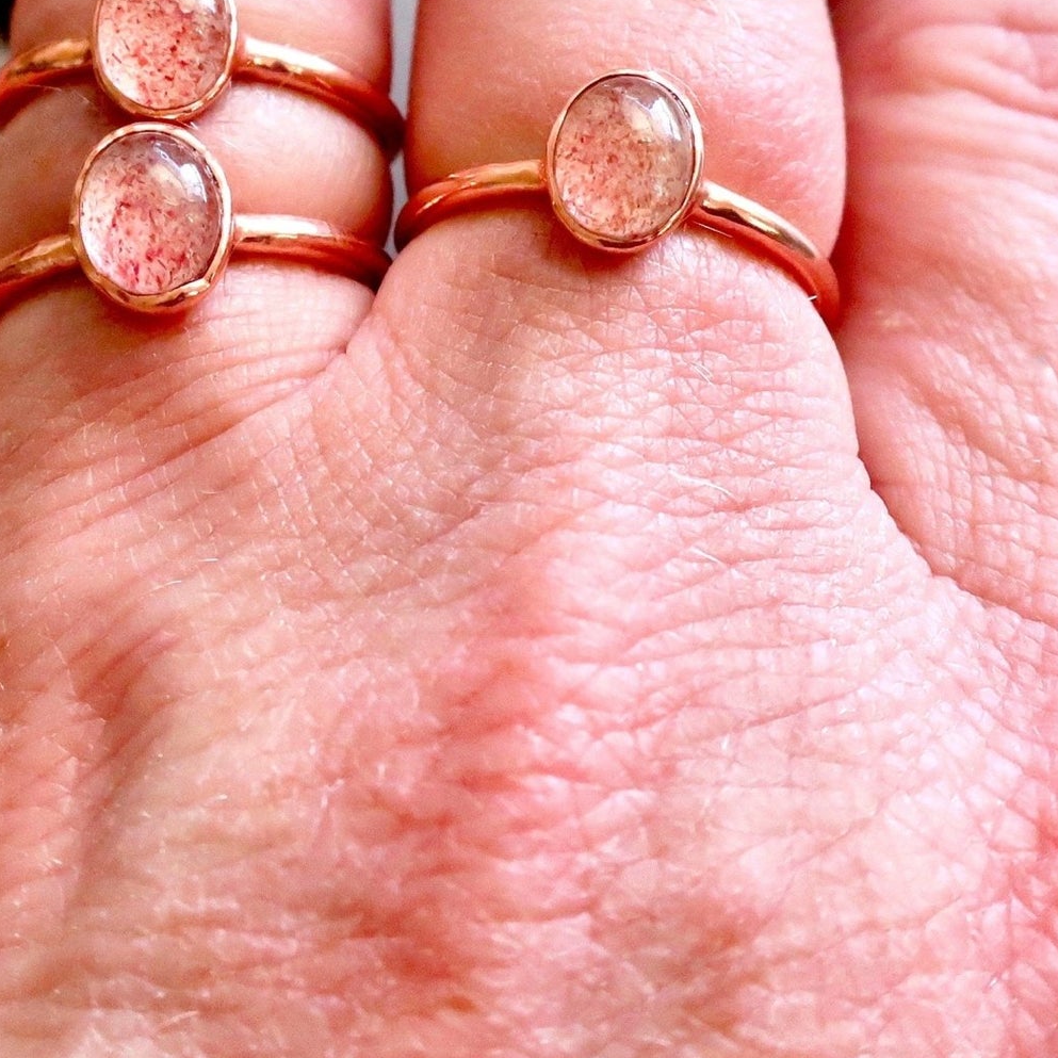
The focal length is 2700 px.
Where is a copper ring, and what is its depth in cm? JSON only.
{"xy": [628, 184], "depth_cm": 12.6}
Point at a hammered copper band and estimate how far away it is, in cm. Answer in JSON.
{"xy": [698, 215], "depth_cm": 12.9}
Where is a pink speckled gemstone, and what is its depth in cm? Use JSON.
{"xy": [623, 162], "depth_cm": 12.6}
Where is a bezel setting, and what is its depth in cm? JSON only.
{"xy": [671, 213], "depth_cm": 12.6}
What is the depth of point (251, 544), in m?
0.126
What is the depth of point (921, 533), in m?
0.129
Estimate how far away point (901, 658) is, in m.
0.123
